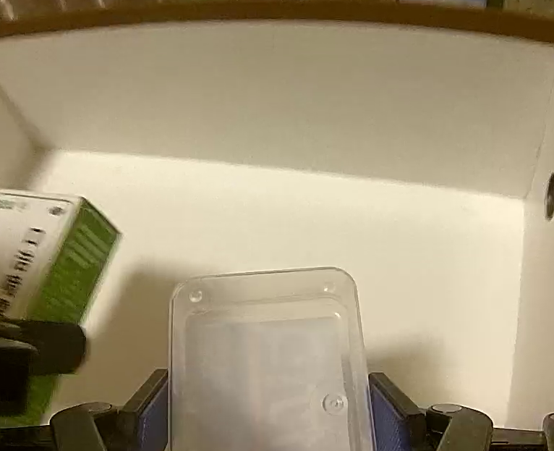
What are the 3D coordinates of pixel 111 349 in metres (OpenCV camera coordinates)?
(-0.084, 0.063, 0.263)

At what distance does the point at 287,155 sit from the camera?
0.31 meters

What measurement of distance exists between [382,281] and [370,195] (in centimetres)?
5.5

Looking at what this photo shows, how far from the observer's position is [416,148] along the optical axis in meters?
0.27

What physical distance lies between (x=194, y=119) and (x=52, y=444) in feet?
0.80

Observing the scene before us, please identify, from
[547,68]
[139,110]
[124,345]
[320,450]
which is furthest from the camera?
[139,110]

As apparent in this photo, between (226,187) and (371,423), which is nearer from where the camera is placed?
(371,423)

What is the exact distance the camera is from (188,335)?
13.4 cm

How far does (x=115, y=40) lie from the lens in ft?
0.87

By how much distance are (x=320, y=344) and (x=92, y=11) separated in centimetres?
21.7

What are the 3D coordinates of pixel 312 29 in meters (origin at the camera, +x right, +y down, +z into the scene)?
(0.016, -0.086, 0.227)

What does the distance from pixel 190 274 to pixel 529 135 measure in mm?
188

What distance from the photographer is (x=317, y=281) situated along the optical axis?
5.61 inches

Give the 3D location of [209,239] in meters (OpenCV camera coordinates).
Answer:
(-0.038, 0.008, 0.302)

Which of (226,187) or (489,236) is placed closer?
(489,236)

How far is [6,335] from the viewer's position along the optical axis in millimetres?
134

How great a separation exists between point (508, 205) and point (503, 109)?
2.63 inches

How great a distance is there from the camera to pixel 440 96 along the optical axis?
0.24 metres

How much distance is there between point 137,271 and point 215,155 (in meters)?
0.09

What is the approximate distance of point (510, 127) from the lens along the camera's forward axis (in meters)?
0.23

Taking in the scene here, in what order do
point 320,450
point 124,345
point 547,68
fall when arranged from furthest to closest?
point 124,345 > point 547,68 > point 320,450

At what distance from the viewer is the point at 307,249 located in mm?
286

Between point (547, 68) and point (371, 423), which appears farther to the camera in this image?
point (547, 68)
